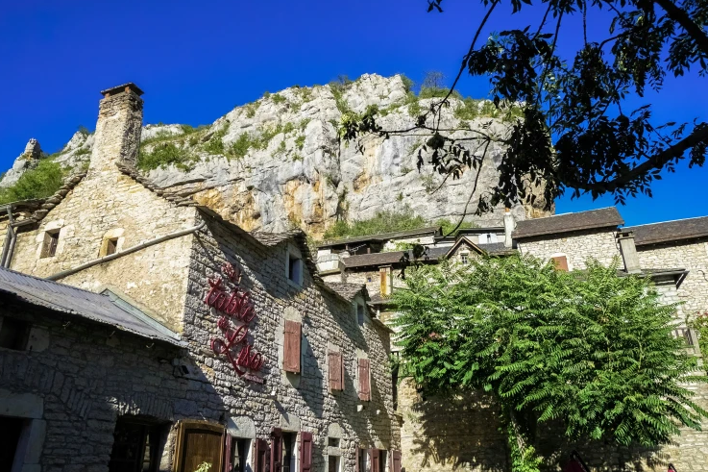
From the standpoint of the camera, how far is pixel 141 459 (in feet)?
26.9

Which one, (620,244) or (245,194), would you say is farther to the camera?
(245,194)

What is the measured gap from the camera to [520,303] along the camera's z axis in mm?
14754

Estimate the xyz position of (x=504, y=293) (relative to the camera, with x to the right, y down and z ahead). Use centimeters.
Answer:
(442, 169, 1510)

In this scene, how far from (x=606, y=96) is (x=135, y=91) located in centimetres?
1090

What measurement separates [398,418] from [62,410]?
528 inches

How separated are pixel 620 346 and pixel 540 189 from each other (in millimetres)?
35535

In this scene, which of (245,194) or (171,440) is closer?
(171,440)

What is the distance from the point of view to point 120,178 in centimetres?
1157

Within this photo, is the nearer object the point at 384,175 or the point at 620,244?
the point at 620,244

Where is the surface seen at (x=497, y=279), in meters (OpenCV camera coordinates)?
(4.37, 1.32, 15.72)

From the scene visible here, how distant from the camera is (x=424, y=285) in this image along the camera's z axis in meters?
16.9

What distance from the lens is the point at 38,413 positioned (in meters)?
6.68

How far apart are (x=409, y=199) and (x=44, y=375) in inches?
1786

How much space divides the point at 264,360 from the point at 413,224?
3758 centimetres

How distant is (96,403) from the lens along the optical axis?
7396 mm

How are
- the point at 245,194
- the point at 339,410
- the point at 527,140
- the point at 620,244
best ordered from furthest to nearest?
the point at 245,194 → the point at 620,244 → the point at 339,410 → the point at 527,140

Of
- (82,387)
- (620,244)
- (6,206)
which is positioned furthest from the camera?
(620,244)

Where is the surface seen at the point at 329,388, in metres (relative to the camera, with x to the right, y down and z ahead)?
(-0.65, 4.12, 13.94)

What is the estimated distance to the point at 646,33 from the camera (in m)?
5.59

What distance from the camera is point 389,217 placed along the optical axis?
4960 cm

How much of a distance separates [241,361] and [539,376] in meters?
7.84

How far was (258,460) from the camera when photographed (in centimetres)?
1038
